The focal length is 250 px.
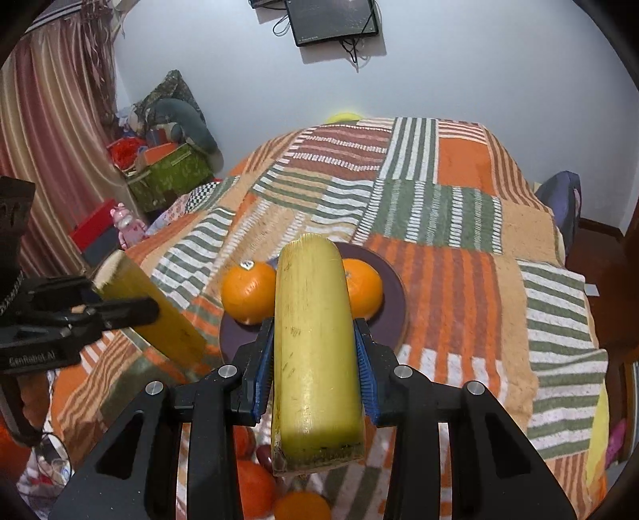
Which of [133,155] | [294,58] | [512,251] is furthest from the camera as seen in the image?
[133,155]

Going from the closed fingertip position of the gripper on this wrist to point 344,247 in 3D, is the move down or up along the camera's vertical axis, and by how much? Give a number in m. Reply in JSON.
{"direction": "up", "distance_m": 0.057}

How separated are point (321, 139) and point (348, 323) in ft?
1.55

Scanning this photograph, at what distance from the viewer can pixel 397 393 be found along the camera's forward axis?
6.9 centimetres

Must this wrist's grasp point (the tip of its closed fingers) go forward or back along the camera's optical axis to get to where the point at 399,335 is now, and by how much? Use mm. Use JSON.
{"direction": "forward", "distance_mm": 59}

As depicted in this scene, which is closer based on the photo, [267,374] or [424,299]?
[267,374]

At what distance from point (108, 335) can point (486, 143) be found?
0.80m

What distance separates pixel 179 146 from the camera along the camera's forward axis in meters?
1.25

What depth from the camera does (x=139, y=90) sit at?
3.804ft

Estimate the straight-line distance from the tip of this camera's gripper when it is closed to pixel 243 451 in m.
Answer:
0.11

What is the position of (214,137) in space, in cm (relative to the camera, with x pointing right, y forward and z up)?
(-63.5, 137.1, 83.0)

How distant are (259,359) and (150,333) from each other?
0.11m

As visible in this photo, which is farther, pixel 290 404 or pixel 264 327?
pixel 264 327

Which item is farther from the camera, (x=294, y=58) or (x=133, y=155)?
(x=133, y=155)

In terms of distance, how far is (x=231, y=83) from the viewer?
1074mm

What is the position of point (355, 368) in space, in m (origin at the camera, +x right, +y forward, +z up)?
(0.017, 0.088, -0.039)

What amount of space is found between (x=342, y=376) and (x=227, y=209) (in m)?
0.41

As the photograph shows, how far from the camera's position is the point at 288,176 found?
16.76 inches

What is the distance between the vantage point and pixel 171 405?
62 mm

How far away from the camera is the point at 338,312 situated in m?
0.10

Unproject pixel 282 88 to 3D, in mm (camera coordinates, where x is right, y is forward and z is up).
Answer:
(-156, 1047, 922)

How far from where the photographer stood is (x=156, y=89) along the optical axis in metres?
1.03

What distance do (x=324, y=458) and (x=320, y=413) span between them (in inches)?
0.66

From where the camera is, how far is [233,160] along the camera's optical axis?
1.47 metres

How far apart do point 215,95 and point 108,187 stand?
3.029 ft

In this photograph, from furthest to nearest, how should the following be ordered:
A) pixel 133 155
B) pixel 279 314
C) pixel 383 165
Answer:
pixel 133 155 → pixel 383 165 → pixel 279 314

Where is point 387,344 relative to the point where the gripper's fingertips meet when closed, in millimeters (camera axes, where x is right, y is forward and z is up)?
(61, 60, -29)
